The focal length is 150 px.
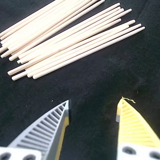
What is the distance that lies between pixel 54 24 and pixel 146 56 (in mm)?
146

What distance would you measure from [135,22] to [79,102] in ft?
0.525

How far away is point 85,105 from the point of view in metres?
0.191

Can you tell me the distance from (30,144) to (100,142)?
116 millimetres

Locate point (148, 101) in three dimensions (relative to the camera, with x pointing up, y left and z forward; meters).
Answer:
(-0.028, -0.089, 0.199)

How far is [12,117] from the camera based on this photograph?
0.181 metres

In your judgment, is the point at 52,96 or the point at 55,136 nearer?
the point at 55,136

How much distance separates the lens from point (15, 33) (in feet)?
0.730

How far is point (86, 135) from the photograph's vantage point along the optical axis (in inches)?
7.03

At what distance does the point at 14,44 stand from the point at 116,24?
0.159m

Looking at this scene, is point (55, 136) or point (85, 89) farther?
point (85, 89)

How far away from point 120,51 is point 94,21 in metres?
0.064

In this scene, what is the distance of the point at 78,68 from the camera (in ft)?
0.690

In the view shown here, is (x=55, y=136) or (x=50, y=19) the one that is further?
(x=50, y=19)

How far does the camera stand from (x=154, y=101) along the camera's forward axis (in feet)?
0.656

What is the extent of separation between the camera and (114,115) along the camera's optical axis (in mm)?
189

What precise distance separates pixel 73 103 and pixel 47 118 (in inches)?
3.53

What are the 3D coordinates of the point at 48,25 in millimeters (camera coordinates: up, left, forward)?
(84, 49, 231)

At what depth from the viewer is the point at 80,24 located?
23.6cm

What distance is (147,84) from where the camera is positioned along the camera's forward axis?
0.208 metres

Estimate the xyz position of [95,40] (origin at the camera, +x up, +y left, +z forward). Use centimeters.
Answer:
(5.8, -2.3, 22.6)
